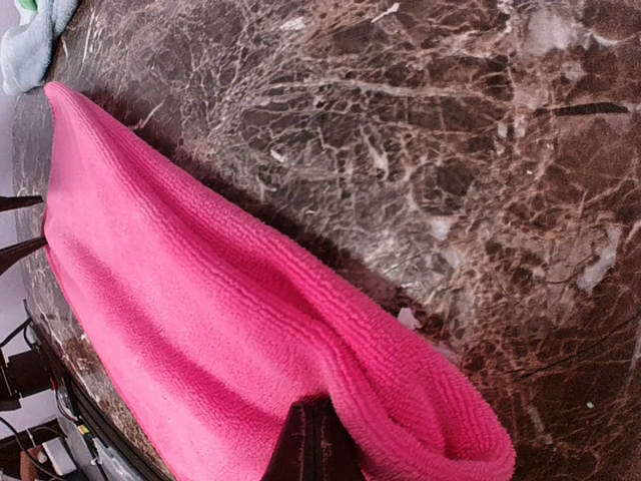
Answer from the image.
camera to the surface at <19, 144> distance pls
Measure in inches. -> I'd say 14.3 inches.
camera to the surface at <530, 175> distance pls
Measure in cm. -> 6.1 centimeters from the camera.
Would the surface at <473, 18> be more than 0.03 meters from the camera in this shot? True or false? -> True.
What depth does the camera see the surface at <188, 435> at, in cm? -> Roughly 13.5 centimeters.
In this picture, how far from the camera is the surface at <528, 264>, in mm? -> Maybe 63 millimeters.
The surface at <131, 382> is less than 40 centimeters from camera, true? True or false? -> True.
